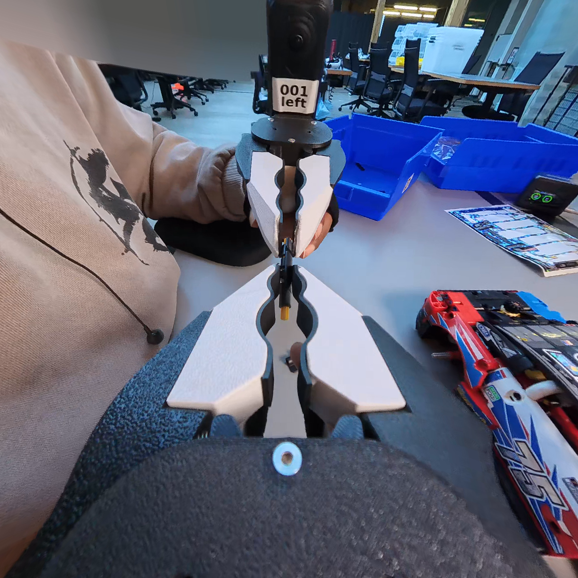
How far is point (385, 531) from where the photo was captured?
4.1 cm

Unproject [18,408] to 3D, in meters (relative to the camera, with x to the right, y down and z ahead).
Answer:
(-0.137, 0.061, 0.123)

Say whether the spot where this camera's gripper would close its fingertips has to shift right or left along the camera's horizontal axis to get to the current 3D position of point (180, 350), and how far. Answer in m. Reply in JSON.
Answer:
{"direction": "left", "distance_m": 0.035}

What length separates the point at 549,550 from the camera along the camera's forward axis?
14.2 cm

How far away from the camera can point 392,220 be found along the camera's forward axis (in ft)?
1.41

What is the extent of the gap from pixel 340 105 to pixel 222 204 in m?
5.33

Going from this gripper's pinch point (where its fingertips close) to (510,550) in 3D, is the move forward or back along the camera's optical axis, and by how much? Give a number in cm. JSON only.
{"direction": "back", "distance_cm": 11.1}

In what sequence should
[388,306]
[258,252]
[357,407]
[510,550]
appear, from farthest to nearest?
[258,252]
[388,306]
[357,407]
[510,550]

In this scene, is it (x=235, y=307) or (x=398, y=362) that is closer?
(x=398, y=362)

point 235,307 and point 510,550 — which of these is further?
point 235,307

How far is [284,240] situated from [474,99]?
6.67 metres

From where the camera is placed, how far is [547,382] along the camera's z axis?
6.27 inches

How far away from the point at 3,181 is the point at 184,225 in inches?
8.60

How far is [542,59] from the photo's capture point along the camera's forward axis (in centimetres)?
264.8

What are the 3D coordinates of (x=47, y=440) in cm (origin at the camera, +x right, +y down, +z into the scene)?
(-12.9, 8.1, 13.0)

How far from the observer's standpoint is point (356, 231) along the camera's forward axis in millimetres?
397

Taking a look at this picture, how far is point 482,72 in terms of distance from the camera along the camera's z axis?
4.87 metres

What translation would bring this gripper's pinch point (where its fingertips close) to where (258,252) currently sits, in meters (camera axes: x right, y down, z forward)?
(-0.041, -0.034, 0.170)

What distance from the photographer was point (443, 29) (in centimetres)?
300.9

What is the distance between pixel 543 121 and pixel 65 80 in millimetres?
6221

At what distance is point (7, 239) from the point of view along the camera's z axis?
129 millimetres

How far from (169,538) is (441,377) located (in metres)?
0.25

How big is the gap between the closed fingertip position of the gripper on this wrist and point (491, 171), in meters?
0.60

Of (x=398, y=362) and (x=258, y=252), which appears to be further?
(x=258, y=252)

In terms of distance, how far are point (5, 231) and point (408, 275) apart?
0.37 m

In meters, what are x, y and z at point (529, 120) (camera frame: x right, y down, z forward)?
(4.059, -2.843, 4.100)

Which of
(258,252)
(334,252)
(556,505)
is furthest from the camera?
(334,252)
